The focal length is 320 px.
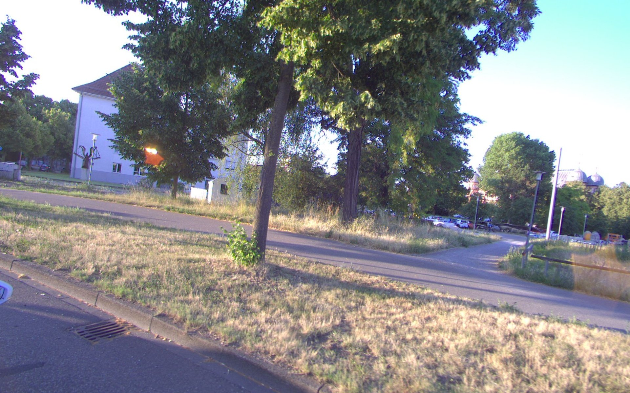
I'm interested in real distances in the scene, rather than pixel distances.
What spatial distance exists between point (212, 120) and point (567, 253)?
62.8 ft

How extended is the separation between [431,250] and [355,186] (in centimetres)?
491

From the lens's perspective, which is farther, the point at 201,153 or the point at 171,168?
the point at 201,153

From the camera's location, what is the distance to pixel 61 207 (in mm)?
11980

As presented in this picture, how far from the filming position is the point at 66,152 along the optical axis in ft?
251

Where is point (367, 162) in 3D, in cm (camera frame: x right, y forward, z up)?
(394, 2489, 319)

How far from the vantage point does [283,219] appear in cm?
1453

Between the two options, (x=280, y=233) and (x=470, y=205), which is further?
(x=470, y=205)

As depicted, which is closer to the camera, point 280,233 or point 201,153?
point 280,233

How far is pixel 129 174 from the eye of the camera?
155ft

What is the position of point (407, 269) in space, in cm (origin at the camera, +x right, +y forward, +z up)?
(238, 846, -161)

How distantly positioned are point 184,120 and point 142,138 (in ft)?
10.2

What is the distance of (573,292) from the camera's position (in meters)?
8.41

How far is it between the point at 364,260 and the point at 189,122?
13.7m

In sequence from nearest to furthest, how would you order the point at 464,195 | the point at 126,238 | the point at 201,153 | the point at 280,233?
the point at 126,238
the point at 280,233
the point at 201,153
the point at 464,195

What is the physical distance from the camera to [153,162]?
16443mm

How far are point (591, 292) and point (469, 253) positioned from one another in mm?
5908

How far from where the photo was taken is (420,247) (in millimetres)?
11608

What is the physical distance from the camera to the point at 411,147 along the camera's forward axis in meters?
12.8

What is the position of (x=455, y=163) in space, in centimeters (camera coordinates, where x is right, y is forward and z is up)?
(895, 2078, 260)

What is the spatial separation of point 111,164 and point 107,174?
153cm

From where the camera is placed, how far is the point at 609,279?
969 cm

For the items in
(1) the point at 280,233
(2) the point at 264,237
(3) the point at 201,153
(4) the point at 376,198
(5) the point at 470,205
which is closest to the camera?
(2) the point at 264,237
